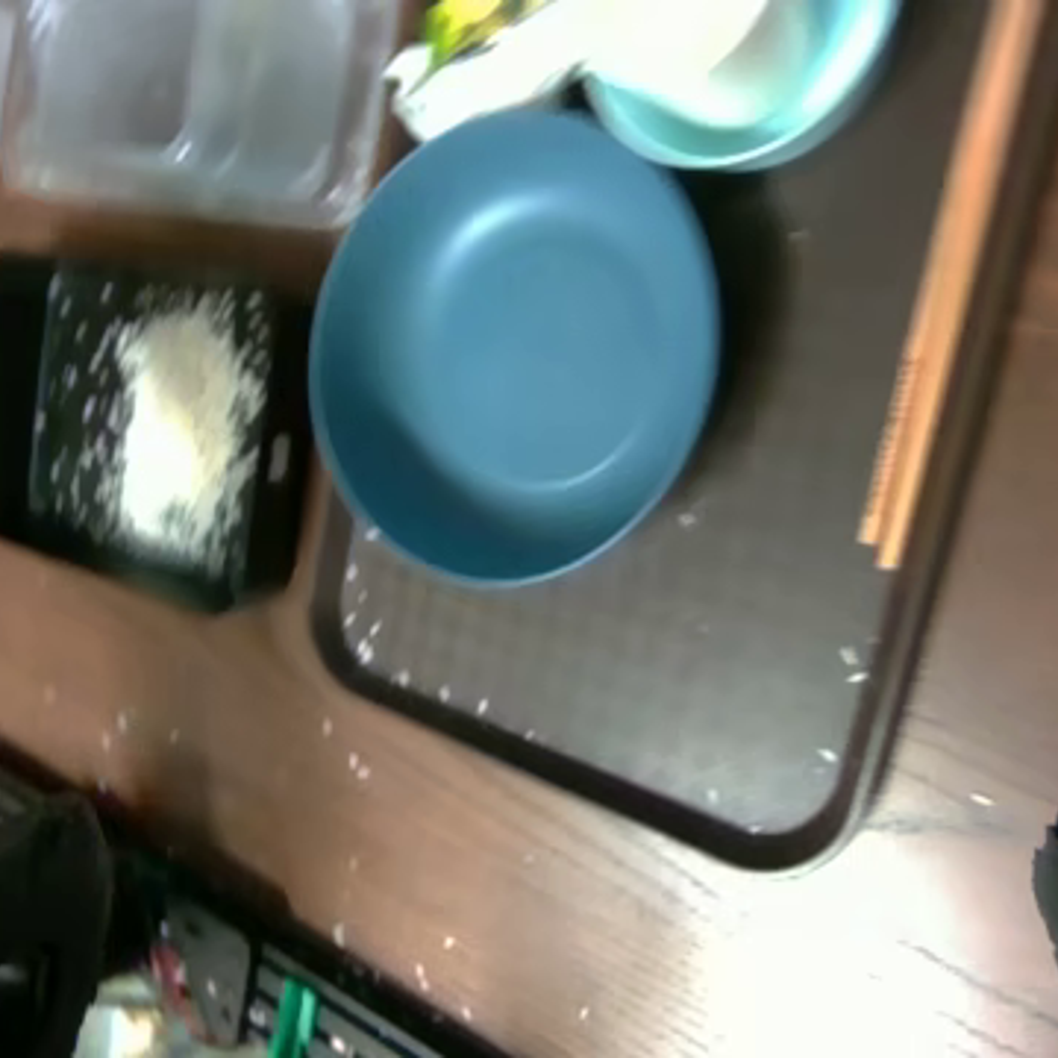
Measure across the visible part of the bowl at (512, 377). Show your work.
Actual size ~ 19.7 cm
Edge pixels: (387, 539), (643, 162)
Size in the image = sqrt((643 - 387)**2 + (539 - 162)**2) = 456 px
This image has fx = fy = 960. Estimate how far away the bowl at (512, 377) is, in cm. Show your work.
Depth = focal length * actual size / size in the image = 960 * 19.7 / 456 = 41.5 cm
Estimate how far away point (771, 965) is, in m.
0.403
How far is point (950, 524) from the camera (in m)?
0.363
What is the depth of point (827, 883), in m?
0.390
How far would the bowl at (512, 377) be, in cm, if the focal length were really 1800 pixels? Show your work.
Depth = focal length * actual size / size in the image = 1800 * 19.7 / 456 = 77.8 cm
